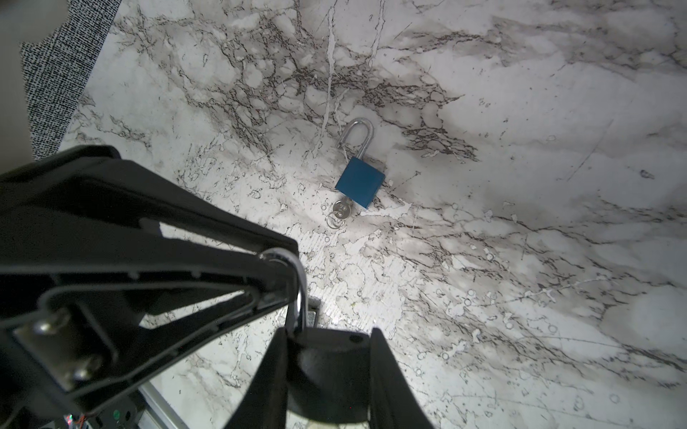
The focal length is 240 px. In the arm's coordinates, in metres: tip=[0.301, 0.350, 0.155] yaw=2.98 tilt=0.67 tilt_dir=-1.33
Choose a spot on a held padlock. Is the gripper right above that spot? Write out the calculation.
Held padlock: at (327, 374)
Going straight down, the gripper lands at: (331, 342)
Offset right in the image ≈ 0.001 m
Offset up in the image ≈ -0.007 m
Image right, in the arm's axes = (cos(yaw), sin(yaw)) = (cos(2.98), sin(2.98)) = (-0.987, 0.161)
Image up, in the arm's axes = (-sin(yaw), cos(yaw)) = (-0.161, -0.987)
Move = offset right × image right + offset up × image up = 0.001 × (-0.987, 0.161) + (-0.007) × (-0.161, -0.987) = (0.000, 0.007) m
Target = tip + move = (0.301, 0.350) + (0.000, 0.007) = (0.301, 0.357) m
Length of the move = √(0.000² + 0.007²) = 0.007 m
Lined up (within 0.02 m)? 0.007 < 0.02, so yes
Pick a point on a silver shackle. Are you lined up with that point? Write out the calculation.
Silver shackle: at (302, 293)
Going straight down, the gripper lands at: (331, 342)
Offset right in the image ≈ -0.012 m
Offset up in the image ≈ 0.017 m
Image right, in the arm's axes = (cos(yaw), sin(yaw)) = (cos(2.98), sin(2.98)) = (-0.987, 0.161)
Image up, in the arm's axes = (-sin(yaw), cos(yaw)) = (-0.161, -0.987)
Move = offset right × image right + offset up × image up = -0.012 × (-0.987, 0.161) + 0.017 × (-0.161, -0.987) = (0.009, -0.019) m
Target = tip + move = (0.301, 0.350) + (0.009, -0.019) = (0.310, 0.331) m
Length of the move = √(0.009² + (-0.019)²) = 0.021 m
Lined up (within 0.02 m)? 0.021 ≥ 0.02, so no
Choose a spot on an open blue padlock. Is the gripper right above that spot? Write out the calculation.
Open blue padlock: at (359, 182)
Going straight down, the gripper lands at: (331, 342)
Offset right in the image ≈ -0.010 m, after correcting for the viewing angle (in raw pixels, the point is right of the landing spot)
Offset up in the image ≈ 0.088 m
Image right, in the arm's axes = (cos(yaw), sin(yaw)) = (cos(2.98), sin(2.98)) = (-0.987, 0.161)
Image up, in the arm's axes = (-sin(yaw), cos(yaw)) = (-0.161, -0.987)
Move = offset right × image right + offset up × image up = -0.010 × (-0.987, 0.161) + 0.088 × (-0.161, -0.987) = (-0.004, -0.088) m
Target = tip + move = (0.301, 0.350) + (-0.004, -0.088) = (0.297, 0.262) m
Length of the move = √((-0.004)² + (-0.088)²) = 0.088 m
Lined up (within 0.02 m)? 0.088 ≥ 0.02, so no
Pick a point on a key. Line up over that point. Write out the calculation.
Key: at (342, 212)
Going straight down, the gripper lands at: (331, 342)
Offset right in the image ≈ -0.030 m, after correcting for the viewing angle (in raw pixels, the point is right of the landing spot)
Offset up in the image ≈ 0.064 m
Image right, in the arm's axes = (cos(yaw), sin(yaw)) = (cos(2.98), sin(2.98)) = (-0.987, 0.161)
Image up, in the arm's axes = (-sin(yaw), cos(yaw)) = (-0.161, -0.987)
Move = offset right × image right + offset up × image up = -0.030 × (-0.987, 0.161) + 0.064 × (-0.161, -0.987) = (0.019, -0.068) m
Target = tip + move = (0.301, 0.350) + (0.019, -0.068) = (0.320, 0.282) m
Length of the move = √(0.019² + (-0.068)²) = 0.071 m
Already lined up (within 0.02 m)? 0.071 ≥ 0.02, so no
